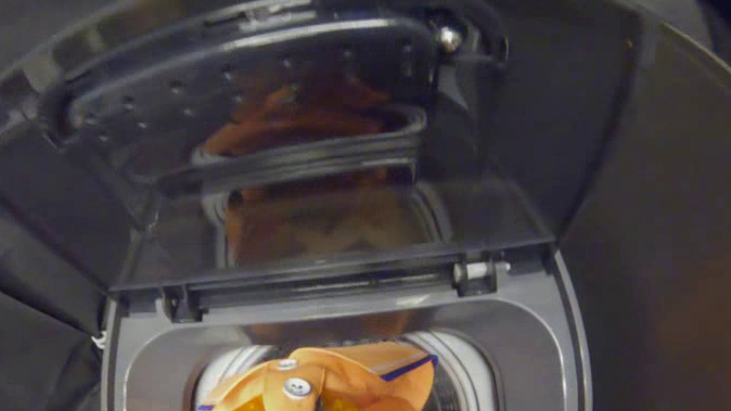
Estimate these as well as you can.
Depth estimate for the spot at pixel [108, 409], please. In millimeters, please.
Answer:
167 mm
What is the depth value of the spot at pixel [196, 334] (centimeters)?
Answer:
21.9 cm
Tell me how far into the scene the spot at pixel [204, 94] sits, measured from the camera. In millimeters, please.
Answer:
121 mm
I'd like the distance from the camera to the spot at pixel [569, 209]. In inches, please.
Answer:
7.9 in
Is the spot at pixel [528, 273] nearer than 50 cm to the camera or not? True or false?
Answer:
True
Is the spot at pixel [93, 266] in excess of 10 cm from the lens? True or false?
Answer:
True
